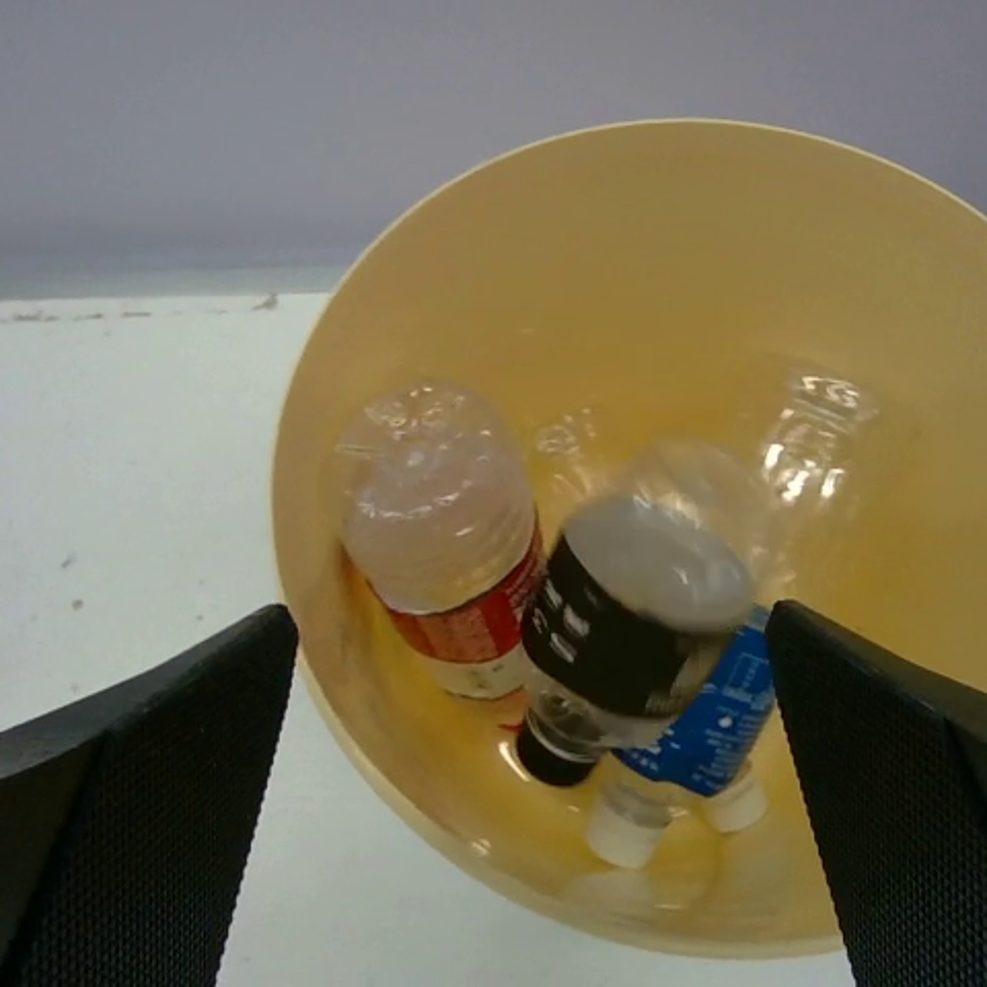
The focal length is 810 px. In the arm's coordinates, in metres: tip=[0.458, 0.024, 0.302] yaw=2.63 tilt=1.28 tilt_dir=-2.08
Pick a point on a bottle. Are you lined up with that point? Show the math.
Bottle: at (428, 471)
Spot straight below the gripper: (553, 762)
Gap right in the picture ≈ -0.035 m
Gap up in the picture ≈ 0.064 m
Picture right, in the arm's axes = (cos(yaw), sin(yaw)) = (cos(2.63), sin(2.63)) = (-0.872, 0.490)
Picture up, in the arm's axes = (-sin(yaw), cos(yaw)) = (-0.490, -0.872)
Move = gap right × picture right + gap up × picture up = -0.035 × (-0.872, 0.490) + 0.064 × (-0.490, -0.872) = (-0.001, -0.073) m
New position = tip + move = (0.458, 0.024) + (-0.001, -0.073) = (0.457, -0.049) m
Length of the move = √((-0.001)² + (-0.073)²) = 0.073 m
Lined up (within 0.02 m)? 0.073 ≥ 0.02, so no
